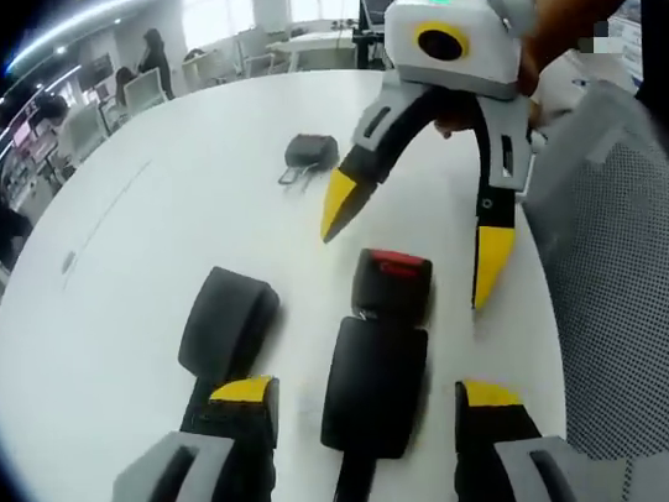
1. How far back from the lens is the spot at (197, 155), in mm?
354 mm from the camera.
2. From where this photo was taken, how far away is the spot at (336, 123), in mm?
Approximately 366 mm.
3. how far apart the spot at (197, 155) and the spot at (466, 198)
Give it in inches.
Around 15.1 in.
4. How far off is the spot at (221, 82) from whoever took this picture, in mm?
I'd estimate 3159 mm.
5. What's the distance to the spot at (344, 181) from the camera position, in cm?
17.3 cm.
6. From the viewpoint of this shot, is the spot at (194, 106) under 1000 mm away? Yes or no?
Yes.
